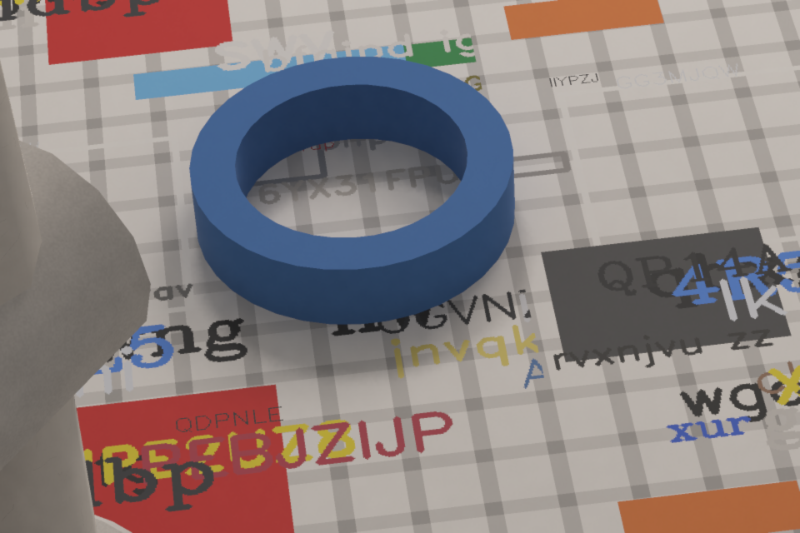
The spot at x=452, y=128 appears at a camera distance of 1037 mm.
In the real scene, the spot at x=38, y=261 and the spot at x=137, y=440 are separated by 201 mm, point to point.
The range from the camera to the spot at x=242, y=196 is 1011 mm.
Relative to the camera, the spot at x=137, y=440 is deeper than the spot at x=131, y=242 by 174 mm.
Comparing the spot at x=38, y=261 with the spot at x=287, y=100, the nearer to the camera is the spot at x=38, y=261.
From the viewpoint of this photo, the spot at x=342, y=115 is 1059 mm away.
